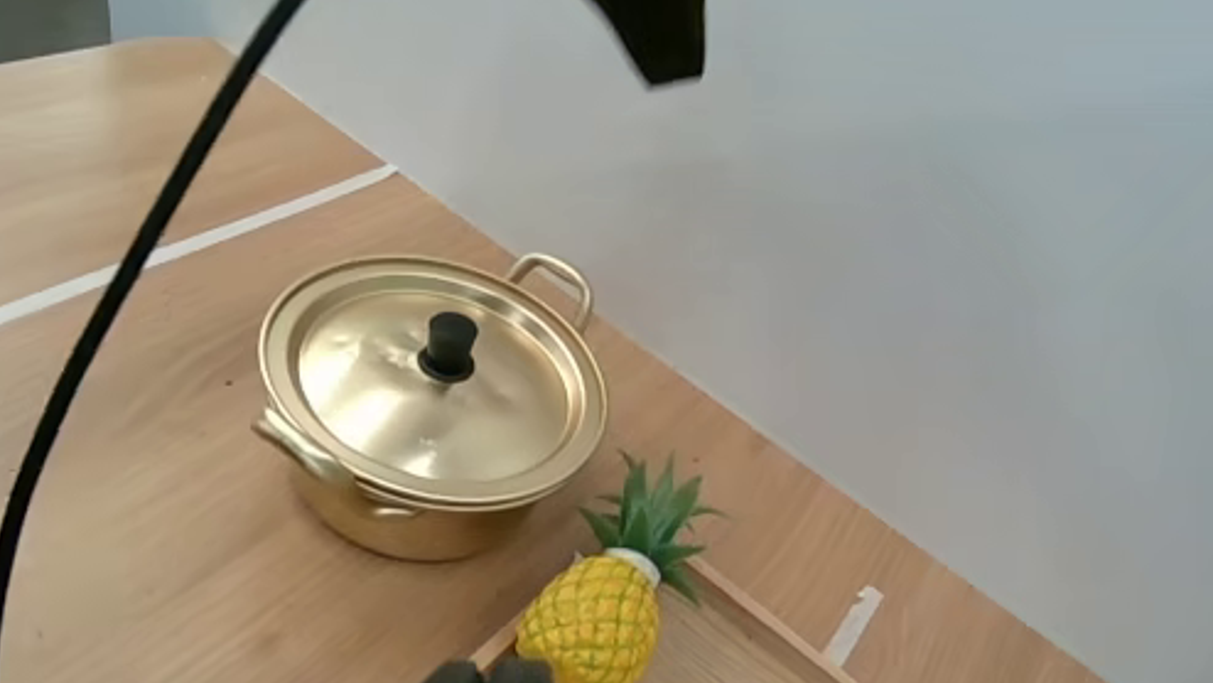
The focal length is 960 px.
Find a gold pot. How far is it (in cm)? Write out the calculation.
Position in the image: (438, 399)
Endpoints: (266, 411), (604, 406)
Span in pixels = sqrt((604 - 266)^2 + (411 - 406)^2) = 338 px
Physical span: about 16.3 cm
Depth = focal length * physical span / span in pixels = 960 * 16.3 / 338 = 46.3 cm
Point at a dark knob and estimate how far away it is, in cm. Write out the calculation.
Position in the image: (450, 350)
Endpoints: (443, 382), (451, 313)
Span in pixels = sqrt((451 - 443)^2 + (382 - 313)^2) = 69 px
Physical span: about 3.3 cm
Depth = focal length * physical span / span in pixels = 960 * 3.3 / 69 = 45.9 cm
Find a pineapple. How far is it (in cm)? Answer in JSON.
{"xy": [590, 625], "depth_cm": 39.7}
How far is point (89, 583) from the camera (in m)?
0.41
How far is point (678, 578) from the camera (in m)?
0.46
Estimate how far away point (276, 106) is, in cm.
71.3
